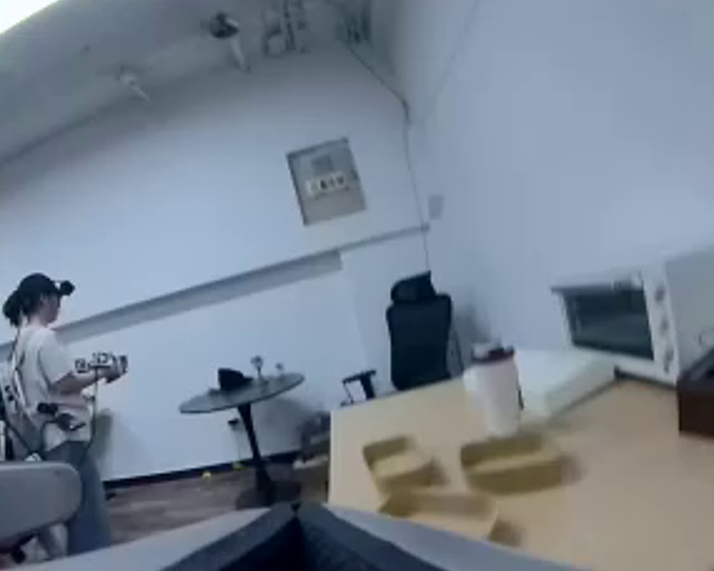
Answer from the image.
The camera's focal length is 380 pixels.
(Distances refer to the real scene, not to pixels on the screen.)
How far is point <73, 43> located from point <339, 121>? Tell me briefly.
=> 2.02 m or so.
How far do you reckon point <502, 48> is from the containers at <429, 502>? Tell me briefly.
=> Estimated: 1.62 m.
camera to point <482, 231> distance pls
Tell me briefly.
=> It's 2.11 m away.
